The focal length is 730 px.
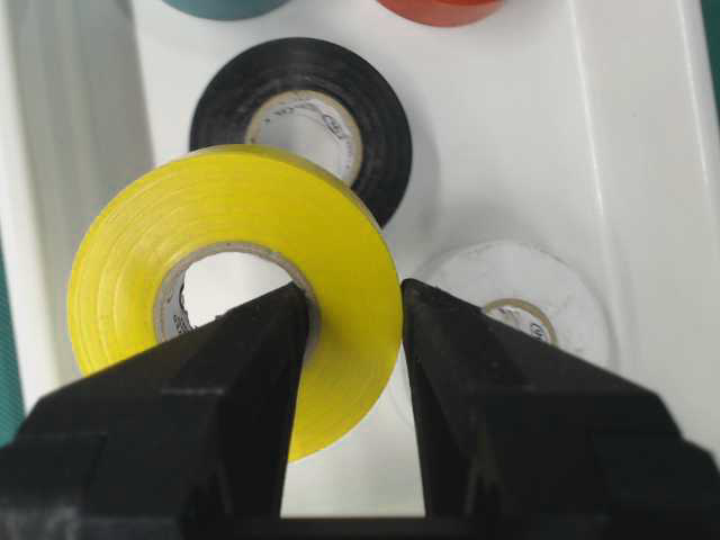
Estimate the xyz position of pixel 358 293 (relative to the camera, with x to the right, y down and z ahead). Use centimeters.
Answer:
(0.1, 0.3, 15.7)

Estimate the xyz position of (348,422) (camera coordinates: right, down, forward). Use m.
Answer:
(-0.002, 0.032, 0.163)

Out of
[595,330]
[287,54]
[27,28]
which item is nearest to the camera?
[27,28]

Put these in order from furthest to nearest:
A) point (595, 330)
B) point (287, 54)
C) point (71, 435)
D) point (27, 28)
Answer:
point (595, 330) > point (287, 54) > point (27, 28) > point (71, 435)

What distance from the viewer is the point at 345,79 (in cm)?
23.5

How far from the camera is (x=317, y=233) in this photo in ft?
0.508

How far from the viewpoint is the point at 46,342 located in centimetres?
19.1

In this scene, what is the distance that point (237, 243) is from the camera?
0.509 feet

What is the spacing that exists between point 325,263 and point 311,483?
0.116m

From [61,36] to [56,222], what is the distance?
0.062 meters

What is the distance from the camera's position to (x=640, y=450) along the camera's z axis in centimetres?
7.5

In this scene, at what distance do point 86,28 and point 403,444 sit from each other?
0.173 meters

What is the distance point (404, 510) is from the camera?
254 mm

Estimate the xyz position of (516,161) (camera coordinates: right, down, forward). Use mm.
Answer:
(59, -44, 269)

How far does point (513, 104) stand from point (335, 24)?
0.071 metres

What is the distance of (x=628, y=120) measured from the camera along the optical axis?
10.48 inches

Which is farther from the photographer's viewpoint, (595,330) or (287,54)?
(595,330)

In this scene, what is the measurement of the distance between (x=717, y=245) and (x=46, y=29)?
0.724 feet

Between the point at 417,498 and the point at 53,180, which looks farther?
the point at 417,498

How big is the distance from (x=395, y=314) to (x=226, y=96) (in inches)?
4.14

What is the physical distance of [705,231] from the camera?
0.245 metres

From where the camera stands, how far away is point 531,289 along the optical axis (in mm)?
249

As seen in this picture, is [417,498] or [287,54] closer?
[287,54]
